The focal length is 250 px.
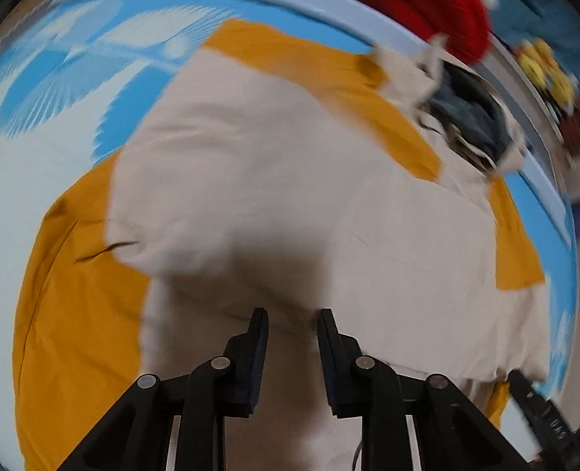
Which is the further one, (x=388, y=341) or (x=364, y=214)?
(x=364, y=214)

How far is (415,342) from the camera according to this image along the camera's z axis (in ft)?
0.498

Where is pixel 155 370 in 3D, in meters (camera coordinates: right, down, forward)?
(-0.081, 0.079, 0.117)

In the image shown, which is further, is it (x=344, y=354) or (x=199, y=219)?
(x=199, y=219)

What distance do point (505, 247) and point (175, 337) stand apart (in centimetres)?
39.9

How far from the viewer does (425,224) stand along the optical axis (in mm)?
182

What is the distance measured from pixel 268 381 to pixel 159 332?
0.072 meters

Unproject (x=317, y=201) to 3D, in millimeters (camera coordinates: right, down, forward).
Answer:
(19, -23, 169)

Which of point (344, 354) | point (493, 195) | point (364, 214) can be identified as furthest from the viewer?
point (493, 195)

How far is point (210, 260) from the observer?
0.141 m

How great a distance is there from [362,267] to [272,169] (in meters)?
0.089

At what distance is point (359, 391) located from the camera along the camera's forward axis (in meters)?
0.067

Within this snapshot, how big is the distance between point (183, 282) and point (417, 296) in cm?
15.9

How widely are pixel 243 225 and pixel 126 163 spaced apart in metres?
0.090

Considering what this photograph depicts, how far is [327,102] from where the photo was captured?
181mm

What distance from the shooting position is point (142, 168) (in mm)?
133

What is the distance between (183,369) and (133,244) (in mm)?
81

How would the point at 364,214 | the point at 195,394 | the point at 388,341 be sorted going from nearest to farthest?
the point at 195,394, the point at 388,341, the point at 364,214

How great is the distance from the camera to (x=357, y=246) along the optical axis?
6.56 inches

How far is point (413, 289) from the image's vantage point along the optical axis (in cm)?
16.1

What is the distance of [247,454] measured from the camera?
109 mm

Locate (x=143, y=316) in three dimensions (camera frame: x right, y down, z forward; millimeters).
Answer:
(-88, 47, 124)
